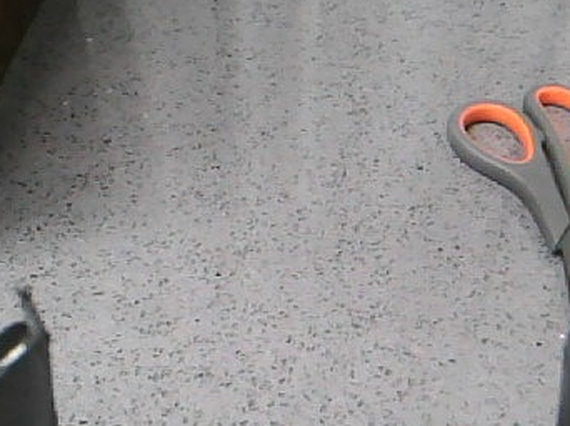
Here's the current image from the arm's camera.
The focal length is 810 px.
how far r the fingers from the scissors at x=555, y=182
Round it. Spell it out.
=> eleven inches
